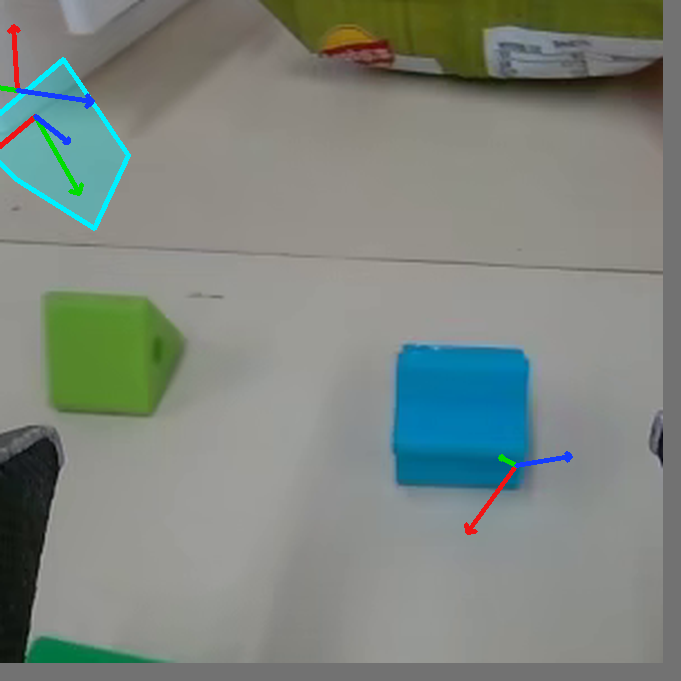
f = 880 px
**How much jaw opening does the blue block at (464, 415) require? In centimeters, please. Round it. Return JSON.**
{"answer_cm": 3}

